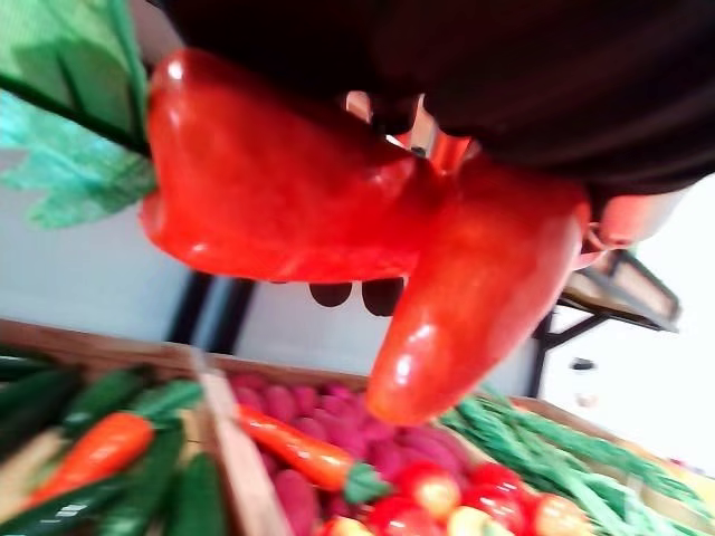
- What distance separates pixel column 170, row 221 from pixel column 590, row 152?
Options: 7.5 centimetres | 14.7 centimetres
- 7.5 centimetres
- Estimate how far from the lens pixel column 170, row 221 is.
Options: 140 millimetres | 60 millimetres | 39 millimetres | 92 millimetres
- 60 millimetres
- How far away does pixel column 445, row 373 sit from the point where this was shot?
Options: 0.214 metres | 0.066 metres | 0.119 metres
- 0.066 metres
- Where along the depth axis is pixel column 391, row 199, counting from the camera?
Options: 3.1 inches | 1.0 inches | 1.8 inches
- 3.1 inches
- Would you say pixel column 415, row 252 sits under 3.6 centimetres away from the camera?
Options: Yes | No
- No
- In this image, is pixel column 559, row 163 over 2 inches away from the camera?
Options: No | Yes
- Yes
